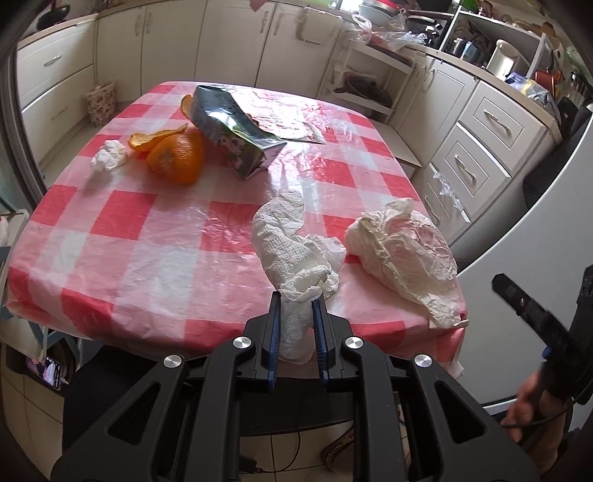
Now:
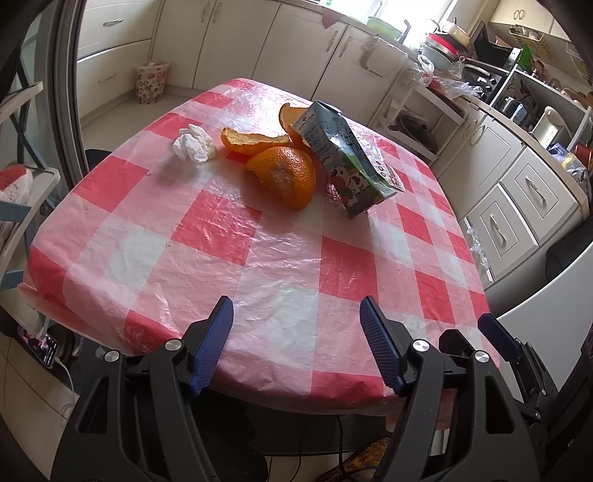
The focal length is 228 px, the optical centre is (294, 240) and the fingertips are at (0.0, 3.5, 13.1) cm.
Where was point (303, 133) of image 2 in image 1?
[192, 117]
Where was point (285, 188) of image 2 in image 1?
[168, 169]
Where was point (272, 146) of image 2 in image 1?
[165, 137]
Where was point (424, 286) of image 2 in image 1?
[336, 229]
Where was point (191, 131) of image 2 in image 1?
[105, 146]
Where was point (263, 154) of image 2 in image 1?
[157, 147]
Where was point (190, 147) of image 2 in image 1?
[101, 160]
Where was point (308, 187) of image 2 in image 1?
[191, 162]
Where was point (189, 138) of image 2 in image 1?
[102, 152]
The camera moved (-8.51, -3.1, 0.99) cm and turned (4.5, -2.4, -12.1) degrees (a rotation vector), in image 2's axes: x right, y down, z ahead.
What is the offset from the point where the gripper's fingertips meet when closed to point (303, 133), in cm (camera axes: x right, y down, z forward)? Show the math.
Match in image 1: (192, 117)
Lens distortion: too large to triangulate
Depth ≈ 21.7 cm
Right of the camera ≈ 0.9 cm
Down from the camera ≈ -11.1 cm
Offset = (right, down, depth) - fingertips = (0.9, -11.1, 21.7) - (0.0, 3.5, 13.1) = (0.9, -14.6, 8.6) cm
Would the fingertips close on that exact spot? no
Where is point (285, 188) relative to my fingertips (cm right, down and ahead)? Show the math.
Match in image 1: (168, 169)
Lens distortion: too large to triangulate
Depth ≈ 18.1 cm
Right of the camera ≈ -0.8 cm
Down from the camera ≈ -4.3 cm
Offset = (right, down, depth) - fingertips = (-0.8, -4.3, 18.1) - (0.0, 3.5, 13.1) = (-0.8, -7.8, 5.0) cm
Would the fingertips close on that exact spot? no
